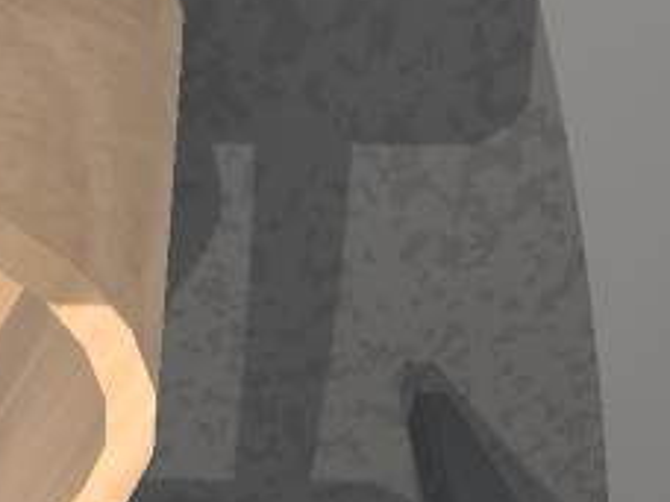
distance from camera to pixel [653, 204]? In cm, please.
~16.7 centimetres

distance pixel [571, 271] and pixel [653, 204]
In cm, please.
~2.0 centimetres

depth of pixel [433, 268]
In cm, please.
~16.7 centimetres

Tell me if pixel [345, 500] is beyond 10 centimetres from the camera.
Yes

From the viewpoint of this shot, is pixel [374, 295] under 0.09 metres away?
No

